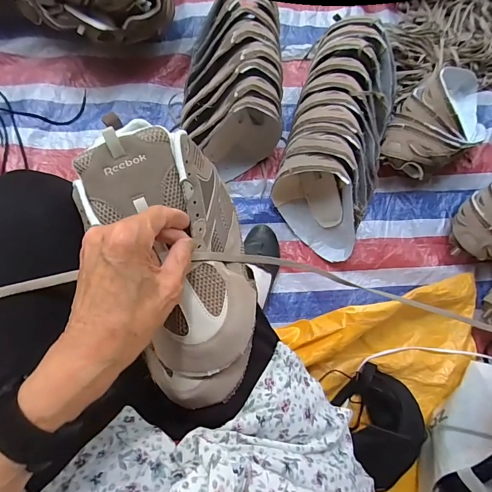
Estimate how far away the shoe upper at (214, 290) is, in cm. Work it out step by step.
Endpoints: (111, 122), (233, 395)
Actual size ≈ 28.2 cm
Size in the image = √((233 - 111)² + (395 - 122)²) = 299 px
Focal length ≈ 340 px
Depth = focal length · actual size / size in the image = 340 · 28.2 / 299 = 32.1 cm
